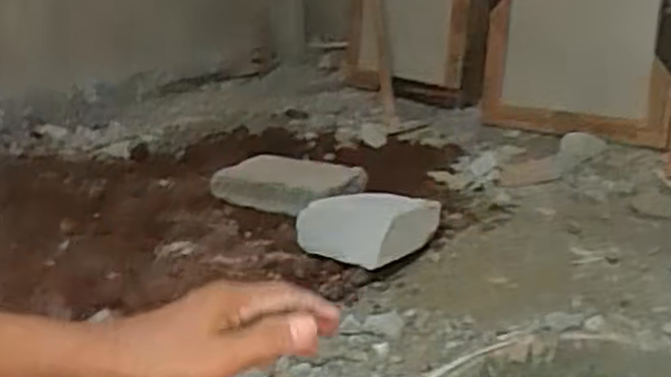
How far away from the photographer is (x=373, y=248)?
151.1cm

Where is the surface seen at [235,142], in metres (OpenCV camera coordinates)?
(-0.312, -0.142, 2.486)

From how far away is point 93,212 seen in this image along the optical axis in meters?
1.811

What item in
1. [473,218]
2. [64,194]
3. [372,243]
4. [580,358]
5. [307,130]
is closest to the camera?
[580,358]

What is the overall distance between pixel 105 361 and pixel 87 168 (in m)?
2.027

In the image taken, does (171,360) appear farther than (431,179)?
No

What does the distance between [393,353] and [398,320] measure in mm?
113

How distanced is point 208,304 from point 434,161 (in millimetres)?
1713

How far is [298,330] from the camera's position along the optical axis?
1.507ft

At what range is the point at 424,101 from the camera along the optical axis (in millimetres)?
2703

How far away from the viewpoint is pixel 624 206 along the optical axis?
1743mm

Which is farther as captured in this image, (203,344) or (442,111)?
(442,111)

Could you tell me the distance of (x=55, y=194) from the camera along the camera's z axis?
192.2 centimetres

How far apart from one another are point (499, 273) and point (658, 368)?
0.661m

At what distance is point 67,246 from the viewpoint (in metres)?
1.776

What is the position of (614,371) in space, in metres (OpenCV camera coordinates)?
(0.301, 0.197, 0.830)

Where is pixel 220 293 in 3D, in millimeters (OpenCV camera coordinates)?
(-68, 62, 466)

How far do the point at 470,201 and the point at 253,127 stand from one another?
3.941 ft

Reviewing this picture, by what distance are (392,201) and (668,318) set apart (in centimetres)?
57.9

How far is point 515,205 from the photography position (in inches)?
71.89

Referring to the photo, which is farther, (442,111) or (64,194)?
(442,111)

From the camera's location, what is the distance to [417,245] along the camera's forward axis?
1520 millimetres

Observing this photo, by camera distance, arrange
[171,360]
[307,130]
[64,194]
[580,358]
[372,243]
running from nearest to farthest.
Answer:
[171,360], [580,358], [372,243], [64,194], [307,130]
